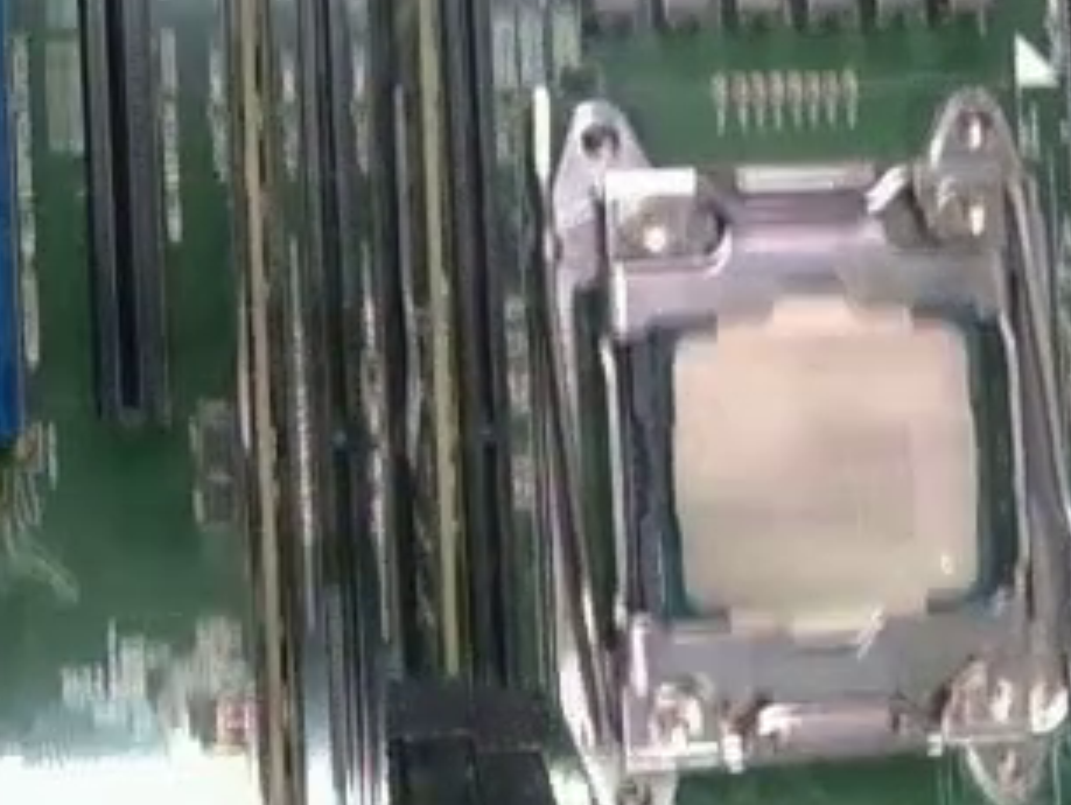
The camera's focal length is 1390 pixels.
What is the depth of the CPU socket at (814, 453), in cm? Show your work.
Actual size ≈ 8.4 cm
Opposite edges: (807, 167), (823, 758)
Size in pixels = √((823 - 807)² + (758 - 167)²) = 591 px
Depth = focal length · actual size / size in pixels = 1390 · 8.4 / 591 = 19.8 cm
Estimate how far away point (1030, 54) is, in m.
0.204
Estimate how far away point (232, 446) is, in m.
0.195
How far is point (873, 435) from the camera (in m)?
0.195
